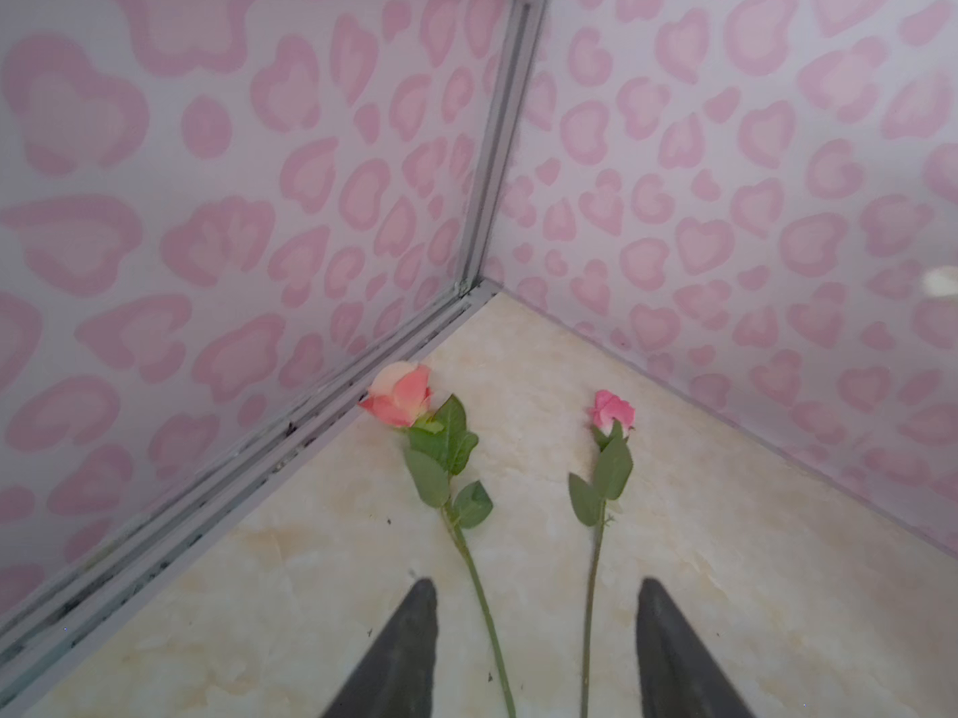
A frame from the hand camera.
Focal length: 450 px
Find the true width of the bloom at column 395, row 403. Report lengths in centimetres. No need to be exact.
It measures about 6 centimetres.
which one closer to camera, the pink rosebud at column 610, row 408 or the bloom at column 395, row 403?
The bloom is the nearer one.
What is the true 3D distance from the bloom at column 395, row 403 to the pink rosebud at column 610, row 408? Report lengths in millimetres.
Approximately 243 millimetres.
